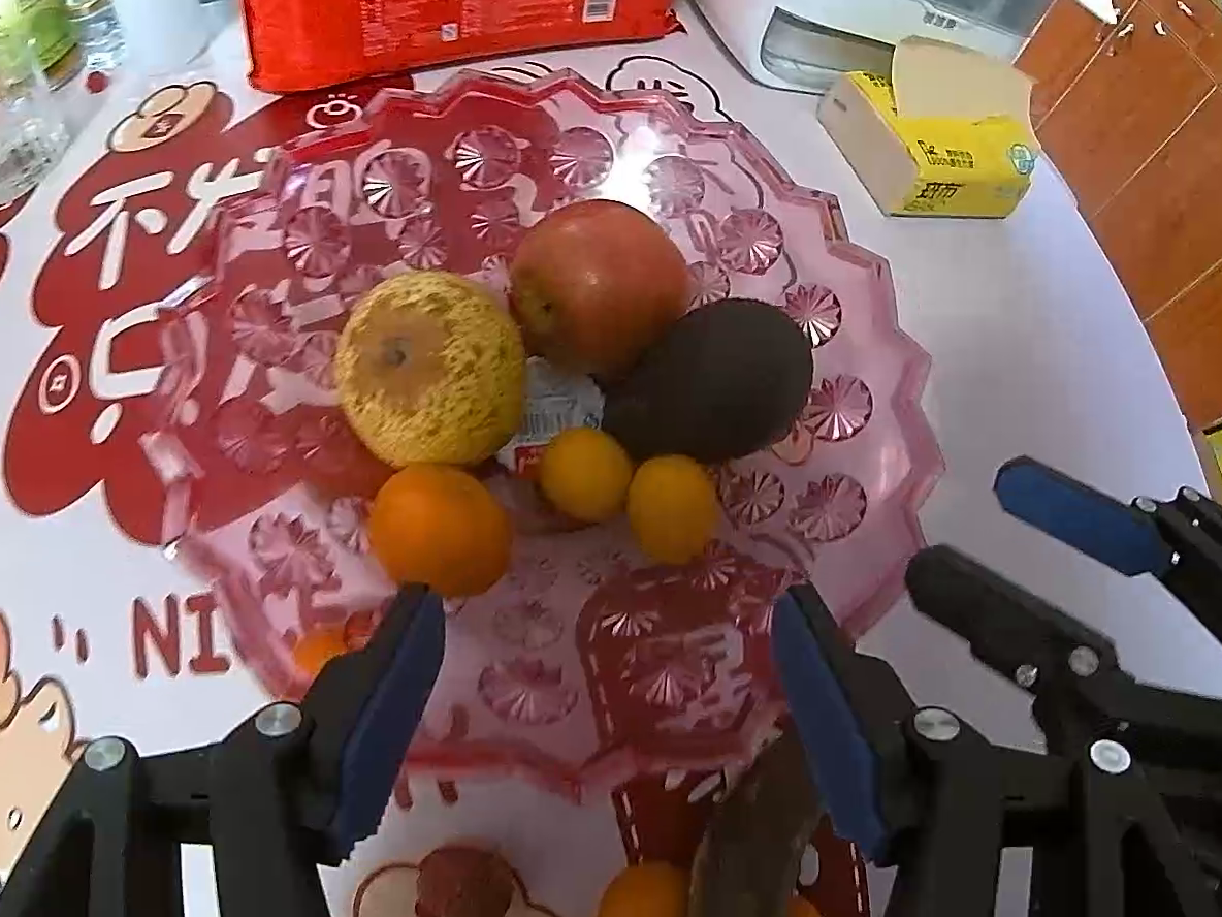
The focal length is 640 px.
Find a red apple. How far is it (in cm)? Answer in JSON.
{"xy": [601, 278], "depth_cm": 22.4}
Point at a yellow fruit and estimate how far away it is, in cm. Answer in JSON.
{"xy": [428, 362], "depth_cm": 19.4}
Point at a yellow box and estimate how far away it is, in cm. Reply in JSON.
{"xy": [939, 138], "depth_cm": 32.8}
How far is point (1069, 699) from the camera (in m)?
0.090
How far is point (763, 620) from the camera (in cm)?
19.6
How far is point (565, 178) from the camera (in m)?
0.271
